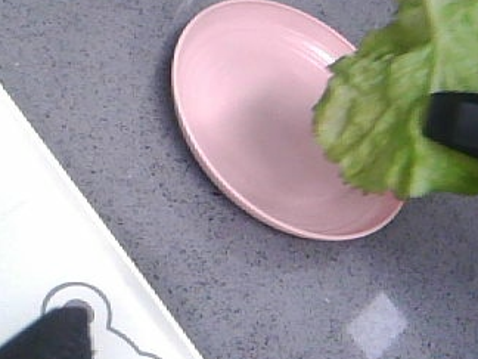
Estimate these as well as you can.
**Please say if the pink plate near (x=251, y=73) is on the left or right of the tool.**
Left

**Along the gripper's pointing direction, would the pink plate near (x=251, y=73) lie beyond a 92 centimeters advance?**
Nope

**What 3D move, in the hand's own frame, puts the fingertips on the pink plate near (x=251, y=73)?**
5.4 centimeters left, 6.6 centimeters down, 42.6 centimeters forward

